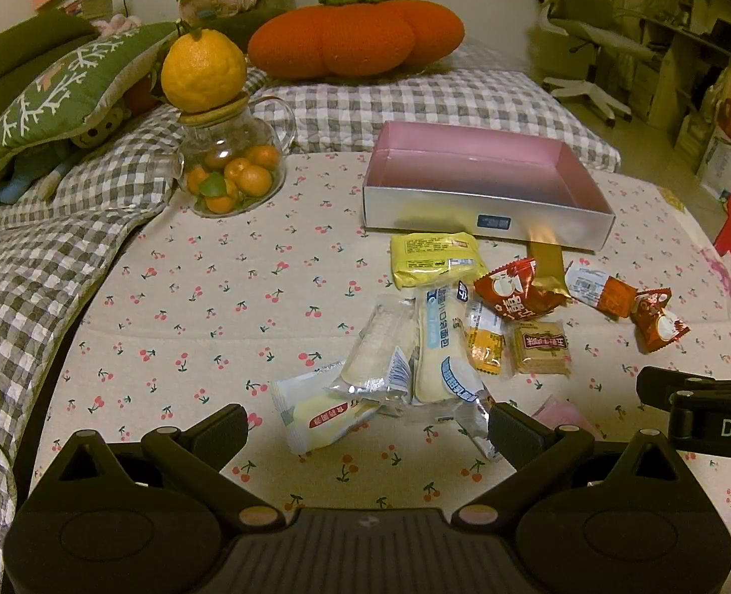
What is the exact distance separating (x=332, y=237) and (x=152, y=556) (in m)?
0.350

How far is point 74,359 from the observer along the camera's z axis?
0.269 meters

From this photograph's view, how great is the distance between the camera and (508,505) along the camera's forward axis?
59 millimetres

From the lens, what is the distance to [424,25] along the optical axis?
1.456ft

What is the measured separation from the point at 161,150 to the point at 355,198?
28.5 cm

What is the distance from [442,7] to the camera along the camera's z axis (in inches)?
18.99

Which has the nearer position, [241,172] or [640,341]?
[640,341]

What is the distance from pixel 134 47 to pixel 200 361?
56.5 centimetres

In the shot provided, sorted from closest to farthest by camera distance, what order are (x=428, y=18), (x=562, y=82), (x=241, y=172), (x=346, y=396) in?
(x=346, y=396) < (x=241, y=172) < (x=428, y=18) < (x=562, y=82)

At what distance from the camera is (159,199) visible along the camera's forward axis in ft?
1.357

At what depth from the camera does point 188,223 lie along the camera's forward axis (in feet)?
1.366

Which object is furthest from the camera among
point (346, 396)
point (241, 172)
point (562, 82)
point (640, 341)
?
point (562, 82)

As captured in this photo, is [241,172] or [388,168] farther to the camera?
[388,168]

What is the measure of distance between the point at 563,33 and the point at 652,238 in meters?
1.681

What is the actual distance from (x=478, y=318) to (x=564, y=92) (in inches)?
76.89

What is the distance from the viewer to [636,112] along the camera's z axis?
1665mm

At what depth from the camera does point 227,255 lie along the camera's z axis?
1.204 feet

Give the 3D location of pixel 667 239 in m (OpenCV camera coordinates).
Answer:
(0.396, -0.084, 0.367)

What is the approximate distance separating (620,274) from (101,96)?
0.696 meters

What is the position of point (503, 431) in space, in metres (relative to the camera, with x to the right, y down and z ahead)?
(0.048, 0.046, 0.117)

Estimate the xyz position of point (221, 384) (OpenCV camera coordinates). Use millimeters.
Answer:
(-111, 66, 267)

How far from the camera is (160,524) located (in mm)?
48

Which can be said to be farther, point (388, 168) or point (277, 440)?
point (388, 168)
